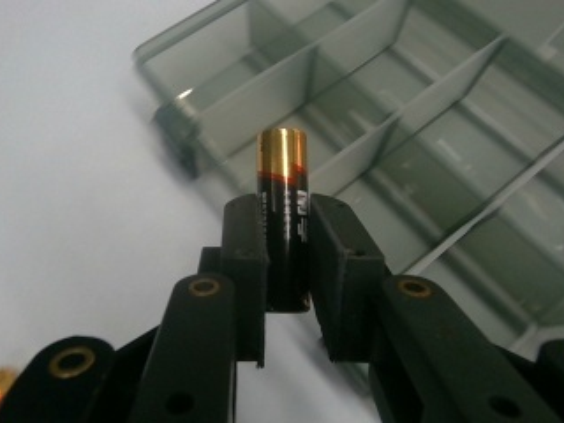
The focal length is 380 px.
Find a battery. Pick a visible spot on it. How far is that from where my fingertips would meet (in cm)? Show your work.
Where the fingertips would meet: at (278, 233), depth ≈ 11.2 cm
Battery: at (282, 212), depth ≈ 9.7 cm
Ahead = object depth − fingertip depth = 9.7 − 11.2 = -1.5 cm
Right of the fingertips ≈ 0.0 cm
Down from the fingertips ≈ -0.6 cm
Distance = √(ahead² + right² + down²) = √((-1.5)² + 0.0² + (-0.6)²) = 1.6 cm
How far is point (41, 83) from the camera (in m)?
0.220
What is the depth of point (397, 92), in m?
0.201
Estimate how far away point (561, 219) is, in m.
0.170
